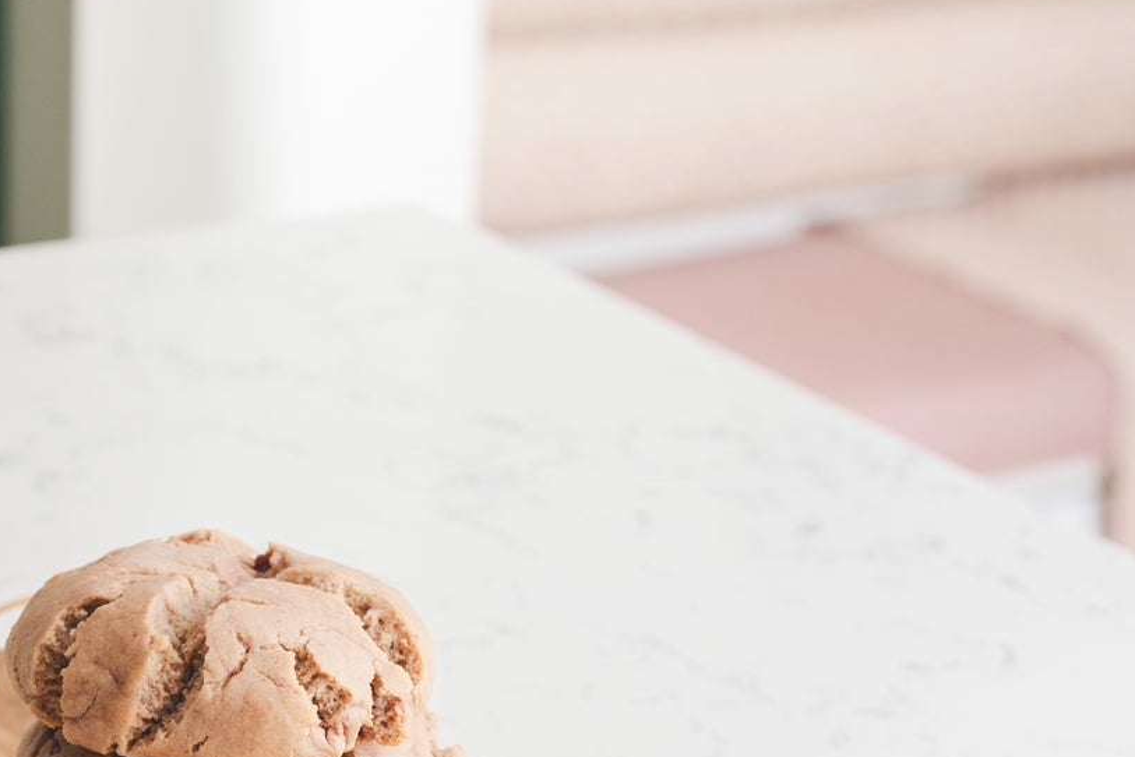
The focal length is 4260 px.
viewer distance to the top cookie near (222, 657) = 33.6 in
